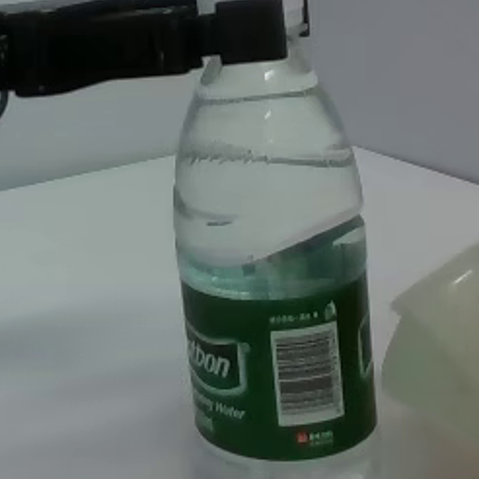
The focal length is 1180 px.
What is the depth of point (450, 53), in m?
0.717
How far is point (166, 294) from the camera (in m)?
0.599
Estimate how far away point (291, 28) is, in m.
0.351
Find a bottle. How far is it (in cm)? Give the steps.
Position in the image: (269, 185)
Edge pixels: (179, 261), (365, 246)
Apparent size = √((365 - 179)² + (261 - 246)²) = 187 px
Actual size ≈ 5.7 cm
Distance from the camera = focal length · actual size / apparent size = 1180 · 5.7 / 187 = 36.0 cm
